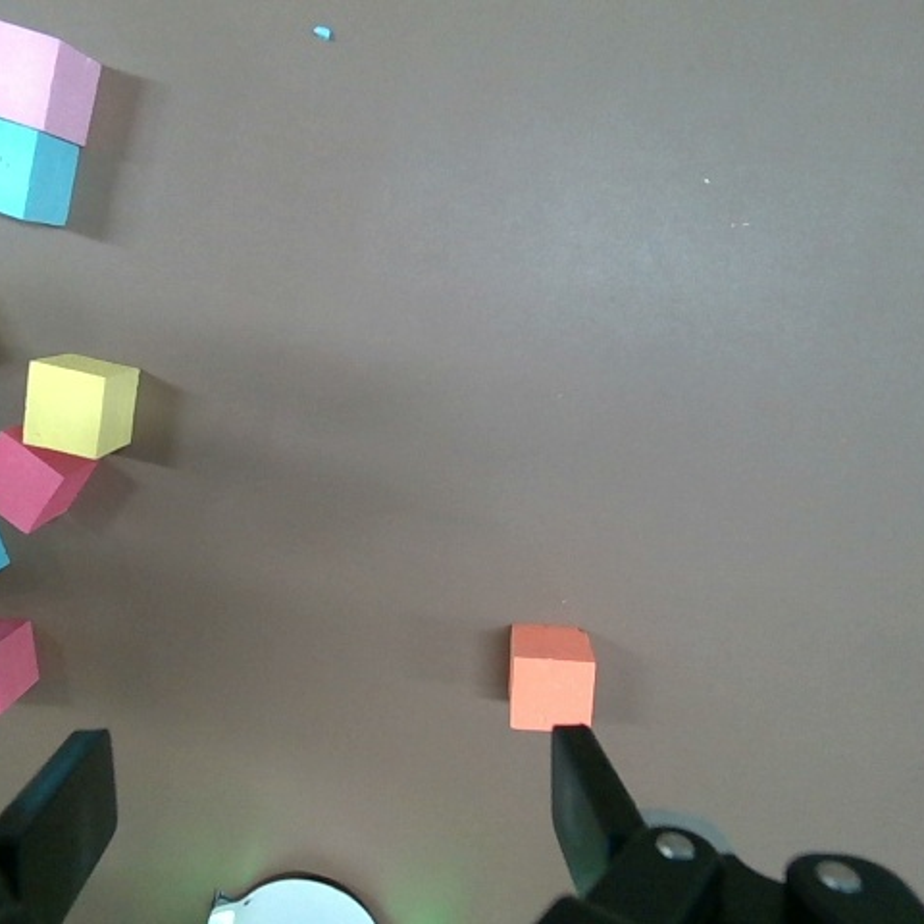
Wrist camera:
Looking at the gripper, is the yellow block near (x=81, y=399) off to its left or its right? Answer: left
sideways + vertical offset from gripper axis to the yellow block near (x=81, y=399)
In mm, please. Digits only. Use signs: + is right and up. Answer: [-206, 63]
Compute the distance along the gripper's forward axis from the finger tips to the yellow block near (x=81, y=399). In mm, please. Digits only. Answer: 391
